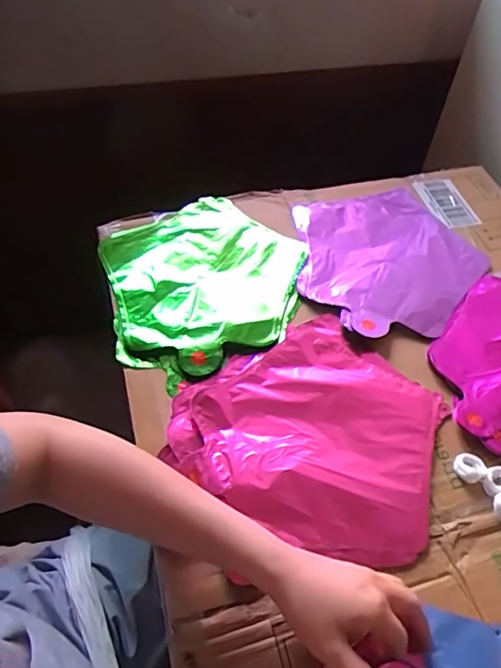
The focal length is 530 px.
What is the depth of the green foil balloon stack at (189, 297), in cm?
61.2
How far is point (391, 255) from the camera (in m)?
0.64
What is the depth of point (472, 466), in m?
0.49
